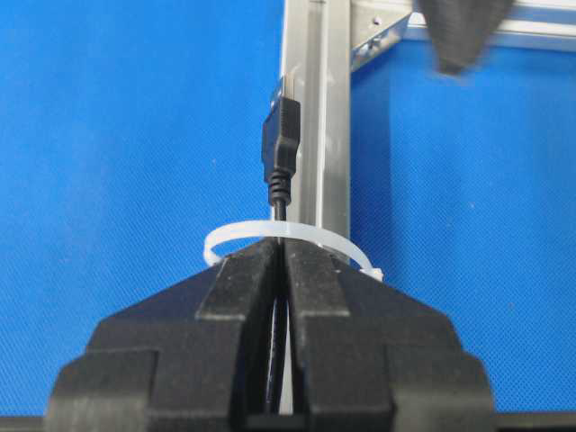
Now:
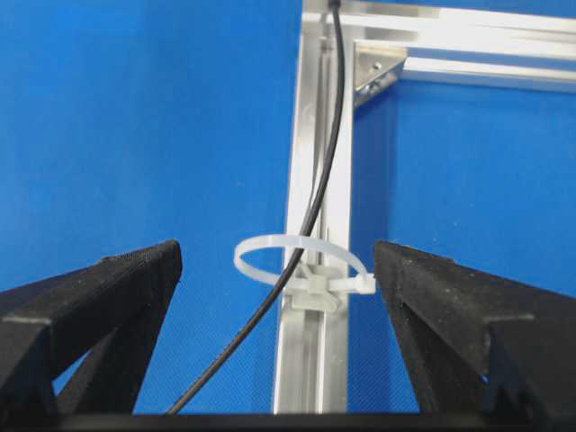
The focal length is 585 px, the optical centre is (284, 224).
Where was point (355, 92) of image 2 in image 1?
[353, 51]
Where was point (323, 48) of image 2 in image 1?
[313, 1]
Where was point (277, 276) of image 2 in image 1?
hidden
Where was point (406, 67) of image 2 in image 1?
[411, 25]
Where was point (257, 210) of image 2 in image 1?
[238, 192]
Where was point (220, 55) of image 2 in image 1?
[193, 13]
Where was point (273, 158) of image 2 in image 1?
[256, 132]
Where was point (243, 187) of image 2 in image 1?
[221, 165]
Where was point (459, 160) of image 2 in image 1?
[474, 132]
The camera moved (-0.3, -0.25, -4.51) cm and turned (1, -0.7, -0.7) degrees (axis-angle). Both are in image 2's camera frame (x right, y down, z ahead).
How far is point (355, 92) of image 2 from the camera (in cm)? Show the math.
Same point in image 1: (353, 51)
Lens distortion: small
Without the rotation = (353, 51) rotated by (-1, 0.7, 0.7) degrees = (362, 63)
Disparity in y = 63 - 92 = -29 px
Pixels from centre = 63 - 224 = -161 px
Depth = (focal length * move down - pixels from centre * move ahead) / disparity = (585 * (-0.25) - (-161) * (-4.51)) / (-29) = (-146.25 - 726.11) / (-29) = -872.36 / (-29) = 30.1 cm
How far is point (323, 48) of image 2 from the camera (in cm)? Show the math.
Same point in image 1: (313, 1)
Lens distortion: small
Without the rotation = (313, 1) rotated by (-1, 0.7, 0.7) degrees = (323, 13)
Disparity in y = 13 - 48 = -35 px
Pixels from centre = 13 - 224 = -211 px
Depth = (focal length * move down - pixels from centre * move ahead) / disparity = (585 * (-0.25) - (-211) * (-4.51)) / (-35) = (-146.25 - 951.61) / (-35) = -1097.86 / (-35) = 31.4 cm
